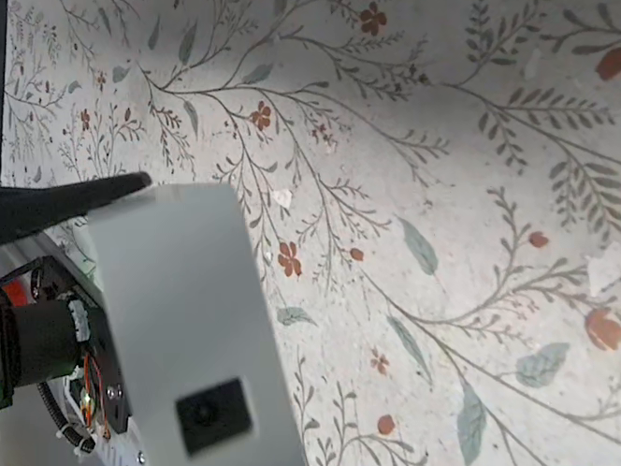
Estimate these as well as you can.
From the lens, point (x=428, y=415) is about 28.3 centimetres away.
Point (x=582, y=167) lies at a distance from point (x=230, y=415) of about 17.2 centimetres.
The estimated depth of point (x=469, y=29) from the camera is 24.7 centimetres.
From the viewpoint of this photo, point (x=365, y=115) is 28.9 centimetres away.
